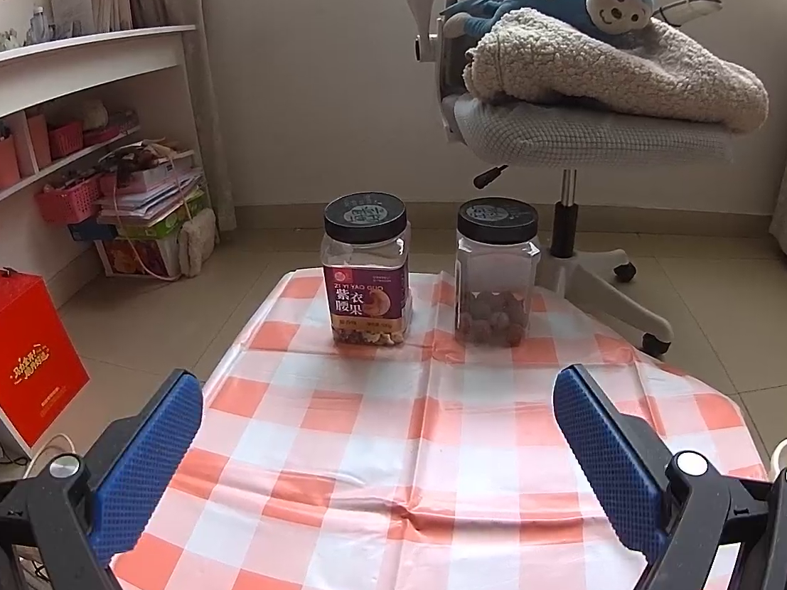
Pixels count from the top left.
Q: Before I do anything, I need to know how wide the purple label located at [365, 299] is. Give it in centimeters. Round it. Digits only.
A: 9
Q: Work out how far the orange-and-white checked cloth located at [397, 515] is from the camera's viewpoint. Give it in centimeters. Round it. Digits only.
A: 33
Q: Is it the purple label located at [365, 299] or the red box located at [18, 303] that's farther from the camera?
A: red box
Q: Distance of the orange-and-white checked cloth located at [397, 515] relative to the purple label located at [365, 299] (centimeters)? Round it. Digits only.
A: 25
